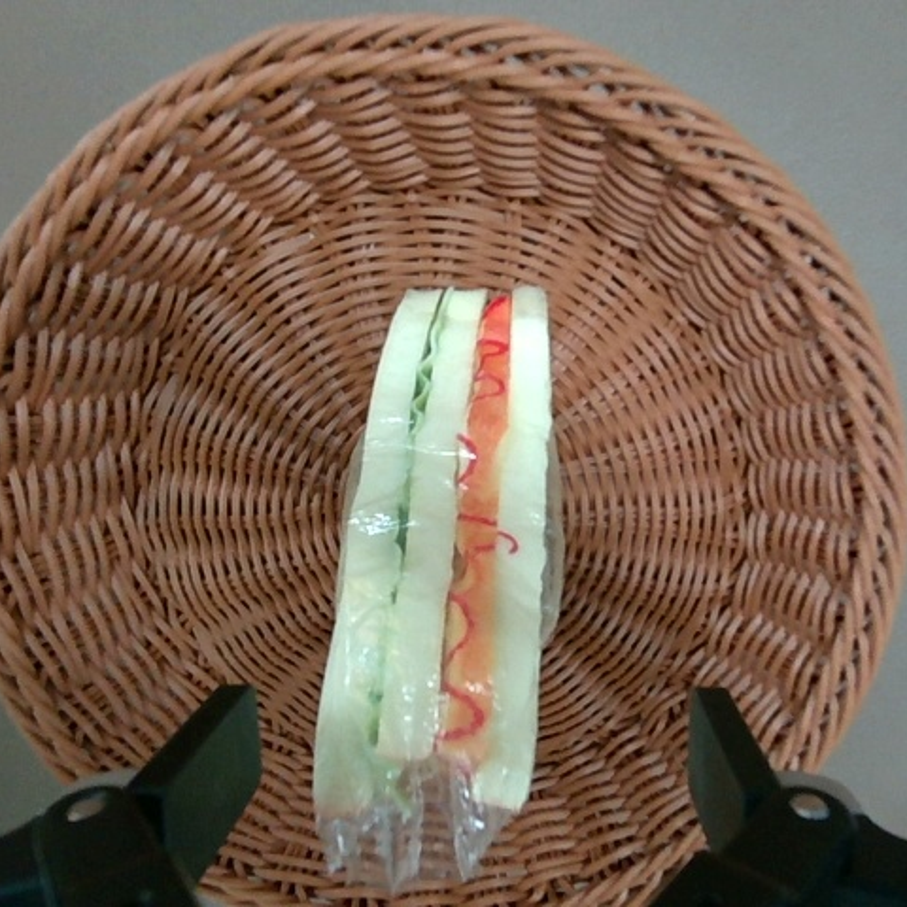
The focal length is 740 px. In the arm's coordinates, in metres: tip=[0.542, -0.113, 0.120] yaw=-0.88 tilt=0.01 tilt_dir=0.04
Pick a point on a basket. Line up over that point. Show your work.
Basket: pixel (718, 284)
Where the gripper would land: (479, 698)
Error right in the image ≈ 0.073 m
Error up in the image ≈ 0.096 m
Image right, in the arm's axes = (cos(yaw), sin(yaw)) = (cos(-0.88), sin(-0.88)) = (0.637, -0.771)
Image up, in the arm's axes = (-sin(yaw), cos(yaw)) = (0.771, 0.637)
Move = error right × image right + error up × image up = 0.073 × (0.637, -0.771) + 0.096 × (0.771, 0.637) = (0.121, 0.005) m
Goal = tip + move = (0.542, -0.113) + (0.121, 0.005) = (0.663, -0.108) m
Length of the move = √(0.121² + 0.005²) = 0.121 m
Lined up to begin with (within 0.02 m)? 0.121 ≥ 0.02, so no
